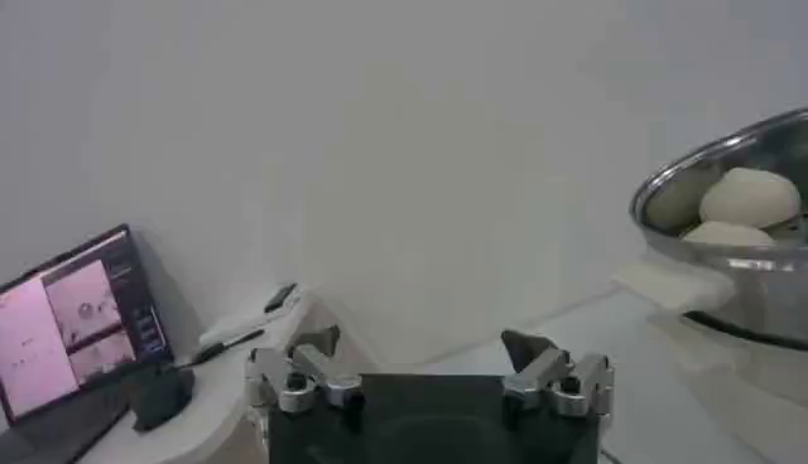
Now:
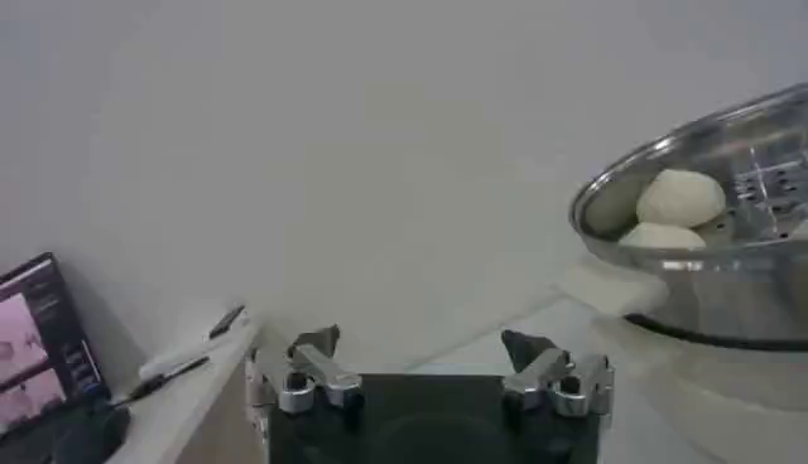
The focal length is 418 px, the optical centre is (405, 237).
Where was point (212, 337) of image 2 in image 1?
[267, 311]
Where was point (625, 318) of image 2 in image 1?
[685, 315]
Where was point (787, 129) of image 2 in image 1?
out of view
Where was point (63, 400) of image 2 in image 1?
[133, 359]
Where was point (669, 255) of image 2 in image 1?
[736, 253]
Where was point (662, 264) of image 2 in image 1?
[728, 262]
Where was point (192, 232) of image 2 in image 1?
[252, 212]
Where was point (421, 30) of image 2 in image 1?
[482, 21]
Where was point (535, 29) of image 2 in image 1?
[600, 21]
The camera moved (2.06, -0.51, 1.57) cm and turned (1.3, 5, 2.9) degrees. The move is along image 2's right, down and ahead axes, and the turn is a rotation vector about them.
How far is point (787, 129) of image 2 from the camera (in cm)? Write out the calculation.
Match in image 1: out of view, so can't triangulate
Depth by eye ≈ 41.1 cm
